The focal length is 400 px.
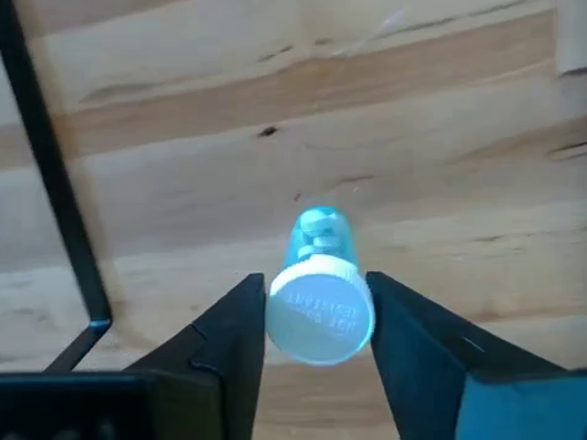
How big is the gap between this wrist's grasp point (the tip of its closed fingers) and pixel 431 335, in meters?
0.042

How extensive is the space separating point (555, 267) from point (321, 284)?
4.26 inches

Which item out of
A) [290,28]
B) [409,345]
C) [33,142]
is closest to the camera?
[409,345]

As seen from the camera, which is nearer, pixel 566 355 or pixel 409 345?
pixel 409 345

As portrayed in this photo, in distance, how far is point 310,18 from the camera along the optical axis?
131 mm

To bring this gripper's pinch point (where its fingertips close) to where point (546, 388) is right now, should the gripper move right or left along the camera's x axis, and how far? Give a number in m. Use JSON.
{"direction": "right", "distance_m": 0.021}

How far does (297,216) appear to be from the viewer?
15.2cm

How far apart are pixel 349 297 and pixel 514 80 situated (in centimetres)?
9.6

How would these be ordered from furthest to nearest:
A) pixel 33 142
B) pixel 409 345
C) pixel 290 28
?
1. pixel 33 142
2. pixel 290 28
3. pixel 409 345

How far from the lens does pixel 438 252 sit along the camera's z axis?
0.152 meters

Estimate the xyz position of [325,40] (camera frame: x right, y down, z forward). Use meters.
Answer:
(0.011, -0.060, 0.133)

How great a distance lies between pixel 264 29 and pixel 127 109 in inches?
2.30

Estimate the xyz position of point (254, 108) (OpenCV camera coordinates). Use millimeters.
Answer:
(-14, -40, 142)

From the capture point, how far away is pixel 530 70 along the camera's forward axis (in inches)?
5.11

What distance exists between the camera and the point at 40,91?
0.147 meters

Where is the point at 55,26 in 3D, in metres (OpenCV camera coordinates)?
(-0.085, -0.070, 0.139)

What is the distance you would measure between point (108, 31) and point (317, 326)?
12.5cm

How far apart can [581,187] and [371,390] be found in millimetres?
114

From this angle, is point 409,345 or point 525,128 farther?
point 525,128

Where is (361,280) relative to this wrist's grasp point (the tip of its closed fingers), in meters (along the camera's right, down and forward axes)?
(0.008, -0.005, -0.016)

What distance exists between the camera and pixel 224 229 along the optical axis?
15.7 cm

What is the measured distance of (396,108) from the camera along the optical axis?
13.7 centimetres

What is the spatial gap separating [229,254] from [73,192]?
6.8 cm

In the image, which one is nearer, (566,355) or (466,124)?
(466,124)

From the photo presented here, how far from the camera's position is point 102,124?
0.488 feet

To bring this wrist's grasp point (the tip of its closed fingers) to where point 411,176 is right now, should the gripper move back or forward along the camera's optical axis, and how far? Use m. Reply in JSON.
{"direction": "forward", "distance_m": 0.035}

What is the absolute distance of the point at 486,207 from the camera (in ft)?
0.475
